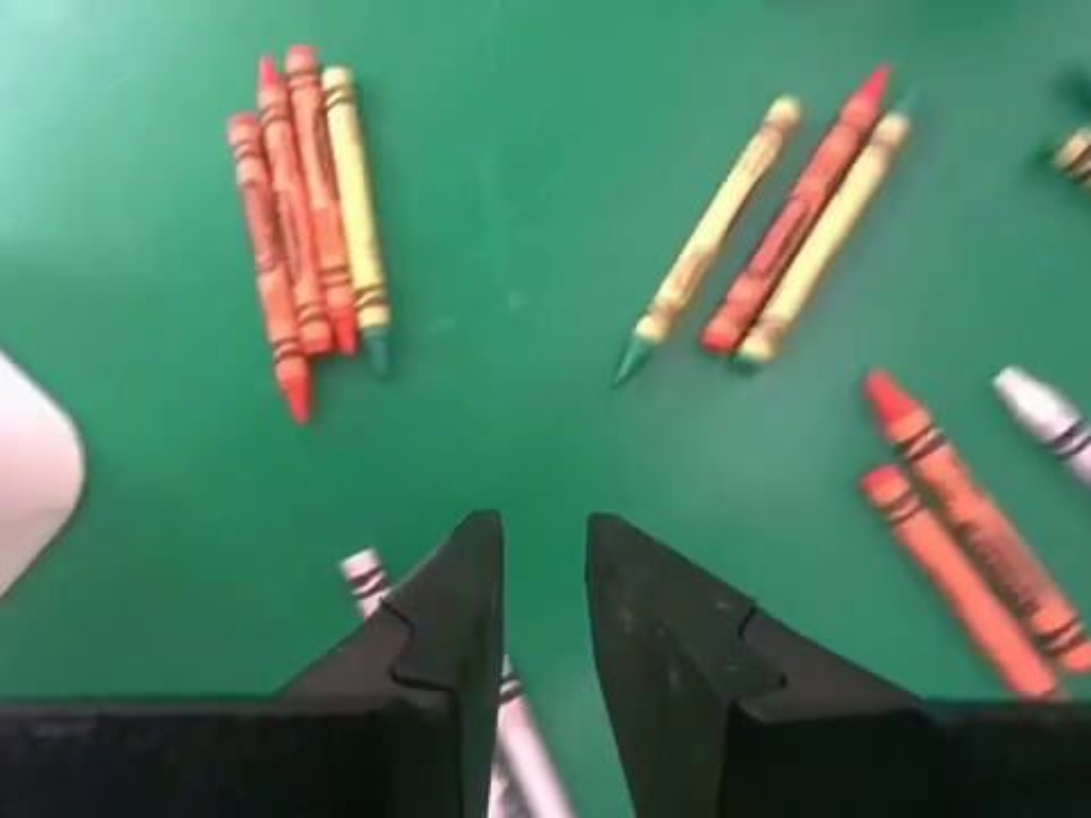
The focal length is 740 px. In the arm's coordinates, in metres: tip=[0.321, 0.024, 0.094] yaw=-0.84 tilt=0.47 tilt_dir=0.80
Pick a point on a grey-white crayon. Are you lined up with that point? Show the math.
Grey-white crayon: at (364, 578)
Going straight down, the gripper lands at: (529, 524)
Error right in the image ~ -0.046 m
Error up in the image ~ -0.015 m
Image right, in the arm's axes = (cos(yaw), sin(yaw)) = (cos(-0.84), sin(-0.84)) = (0.667, -0.745)
Image up, in the arm's axes = (-sin(yaw), cos(yaw)) = (0.745, 0.667)
Move = error right * image right + error up * image up = -0.046 * (0.667, -0.745) + (-0.015) * (0.745, 0.667) = (-0.042, 0.024) m
New position = tip + move = (0.321, 0.024) + (-0.042, 0.024) = (0.279, 0.048) m
Length of the move = sqrt((-0.042)**2 + 0.024**2) = 0.048 m
Lined up (within 0.02 m)? 0.048 >= 0.02, so no
